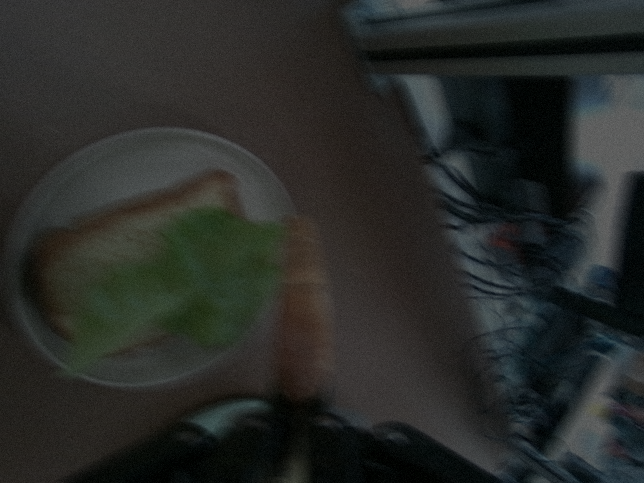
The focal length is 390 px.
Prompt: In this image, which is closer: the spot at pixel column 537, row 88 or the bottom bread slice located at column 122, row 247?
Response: bottom bread slice located at column 122, row 247

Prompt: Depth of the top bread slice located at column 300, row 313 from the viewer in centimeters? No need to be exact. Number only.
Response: 14

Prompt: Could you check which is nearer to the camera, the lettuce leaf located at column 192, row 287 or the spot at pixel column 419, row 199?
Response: lettuce leaf located at column 192, row 287

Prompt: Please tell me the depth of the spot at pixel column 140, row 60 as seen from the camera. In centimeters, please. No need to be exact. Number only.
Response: 25

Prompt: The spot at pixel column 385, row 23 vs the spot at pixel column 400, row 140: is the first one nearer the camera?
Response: Yes.

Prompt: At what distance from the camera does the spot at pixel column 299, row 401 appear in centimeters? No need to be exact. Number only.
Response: 14

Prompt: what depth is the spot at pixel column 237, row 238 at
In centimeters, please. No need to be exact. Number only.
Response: 29

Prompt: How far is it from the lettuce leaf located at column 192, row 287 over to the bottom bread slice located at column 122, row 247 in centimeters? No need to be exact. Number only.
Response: 5

